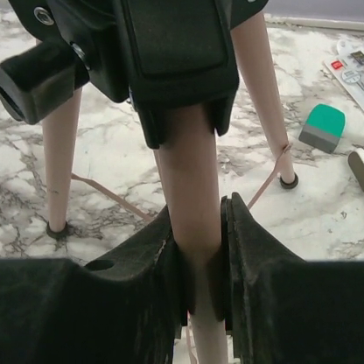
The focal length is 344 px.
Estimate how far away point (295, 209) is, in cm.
36.5
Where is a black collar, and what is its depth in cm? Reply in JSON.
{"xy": [161, 23], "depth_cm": 5.4}
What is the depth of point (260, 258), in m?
0.08
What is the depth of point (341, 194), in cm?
37.6
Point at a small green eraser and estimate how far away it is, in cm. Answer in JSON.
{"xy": [325, 127], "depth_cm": 39.4}
